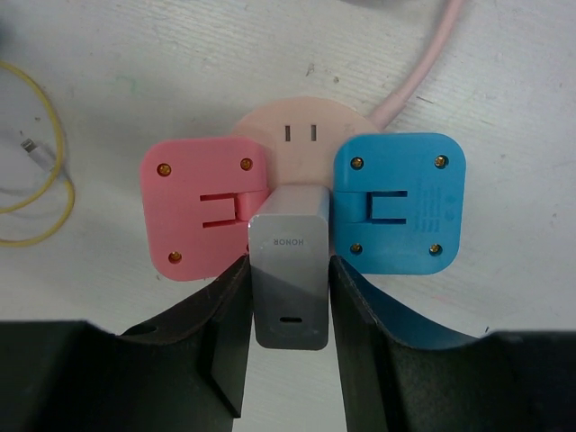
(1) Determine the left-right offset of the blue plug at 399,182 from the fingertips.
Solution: 4.7 cm right.
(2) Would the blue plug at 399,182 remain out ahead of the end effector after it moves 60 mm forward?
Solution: No.
